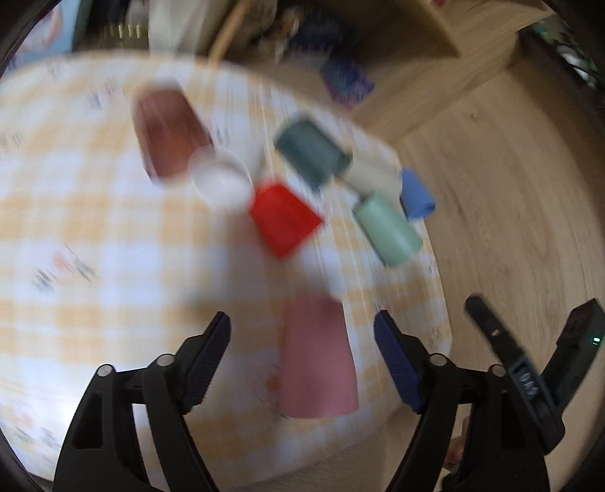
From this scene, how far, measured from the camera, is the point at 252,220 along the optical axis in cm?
24.8

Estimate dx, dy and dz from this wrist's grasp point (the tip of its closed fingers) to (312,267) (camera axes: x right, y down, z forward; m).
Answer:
(0.014, -0.016, 0.142)

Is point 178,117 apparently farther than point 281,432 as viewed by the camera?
No

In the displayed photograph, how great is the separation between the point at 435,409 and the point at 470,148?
614 millimetres

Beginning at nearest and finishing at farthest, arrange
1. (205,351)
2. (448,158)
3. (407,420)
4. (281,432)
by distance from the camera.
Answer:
(205,351) → (281,432) → (407,420) → (448,158)

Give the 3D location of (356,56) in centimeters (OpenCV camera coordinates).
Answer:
(18.0, -63.1, 54.0)

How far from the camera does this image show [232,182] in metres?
0.208

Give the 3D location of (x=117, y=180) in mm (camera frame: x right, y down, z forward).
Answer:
(-181, -70, 169)

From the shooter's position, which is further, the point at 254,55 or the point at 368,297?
the point at 254,55

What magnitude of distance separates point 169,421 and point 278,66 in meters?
0.676

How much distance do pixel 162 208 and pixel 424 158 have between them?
622 mm

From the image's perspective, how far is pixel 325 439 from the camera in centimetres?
20.0

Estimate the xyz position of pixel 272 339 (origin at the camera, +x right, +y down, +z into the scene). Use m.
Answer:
(-0.028, 0.086, 0.215)

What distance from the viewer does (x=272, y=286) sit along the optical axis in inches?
9.24

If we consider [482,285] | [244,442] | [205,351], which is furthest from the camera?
[482,285]

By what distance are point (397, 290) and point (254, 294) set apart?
25.6cm

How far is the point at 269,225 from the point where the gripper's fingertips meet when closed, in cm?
10.8

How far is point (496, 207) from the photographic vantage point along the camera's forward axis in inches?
15.08

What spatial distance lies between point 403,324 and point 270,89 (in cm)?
48.4

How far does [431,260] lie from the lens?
1.630 feet

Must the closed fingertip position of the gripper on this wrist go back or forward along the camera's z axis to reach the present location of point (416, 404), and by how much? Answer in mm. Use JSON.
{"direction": "back", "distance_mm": 73}

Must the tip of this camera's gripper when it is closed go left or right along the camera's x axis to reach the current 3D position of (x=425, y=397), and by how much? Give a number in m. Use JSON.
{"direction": "right", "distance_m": 0.040}

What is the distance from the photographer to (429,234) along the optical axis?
53.6cm

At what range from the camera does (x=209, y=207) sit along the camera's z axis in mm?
223

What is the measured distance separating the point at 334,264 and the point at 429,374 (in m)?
0.230

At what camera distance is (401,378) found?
0.073 meters

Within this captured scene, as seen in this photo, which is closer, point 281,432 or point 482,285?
point 281,432
